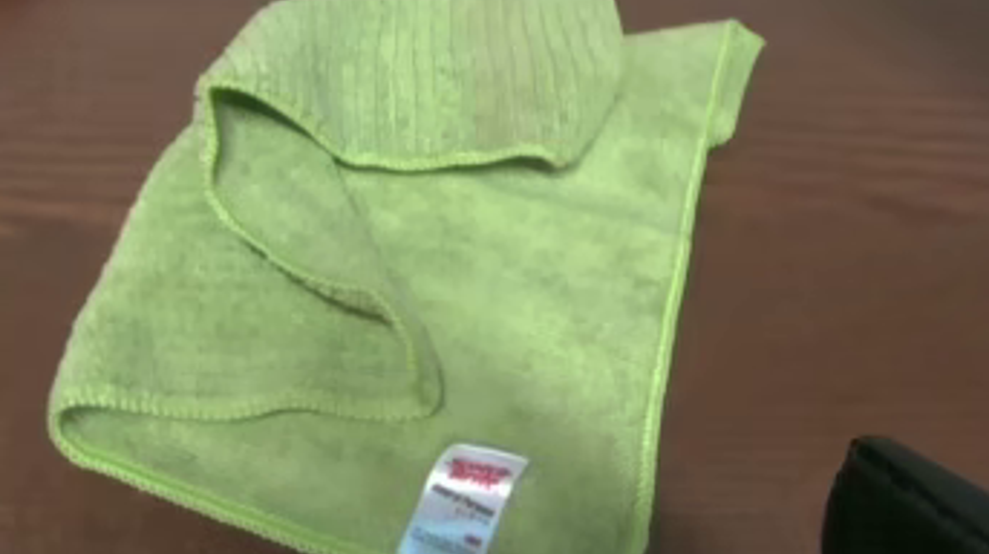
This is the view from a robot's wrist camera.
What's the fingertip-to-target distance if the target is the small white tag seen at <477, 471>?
about 6.6 inches

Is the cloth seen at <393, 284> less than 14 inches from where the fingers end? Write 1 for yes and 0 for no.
1

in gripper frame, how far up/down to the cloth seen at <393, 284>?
down by 3.8 inches

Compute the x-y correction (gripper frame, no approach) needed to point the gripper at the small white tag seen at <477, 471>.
right by 0.9 inches, down by 4.6 inches

